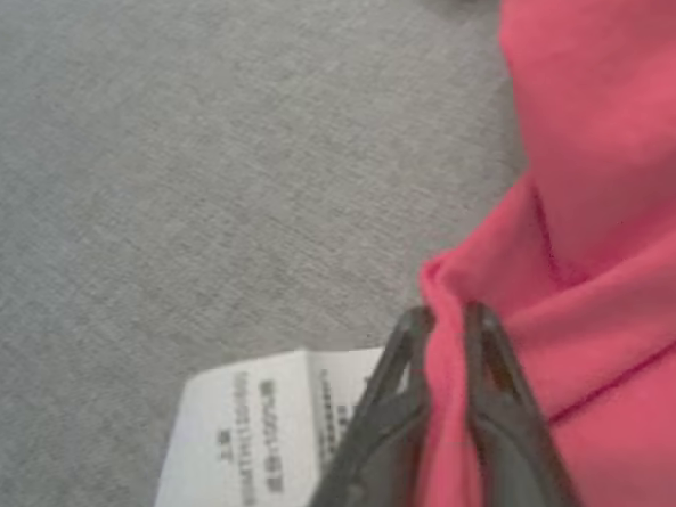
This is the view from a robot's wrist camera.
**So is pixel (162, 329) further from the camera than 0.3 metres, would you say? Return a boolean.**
False

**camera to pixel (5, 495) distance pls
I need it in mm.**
Roughly 117 millimetres from the viewpoint.

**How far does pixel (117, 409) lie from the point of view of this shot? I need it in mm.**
Depth: 117 millimetres.

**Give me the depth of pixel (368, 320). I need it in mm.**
109 millimetres.

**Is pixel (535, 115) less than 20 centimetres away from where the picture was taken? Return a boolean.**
True

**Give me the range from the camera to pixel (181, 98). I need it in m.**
I'd say 0.162 metres.

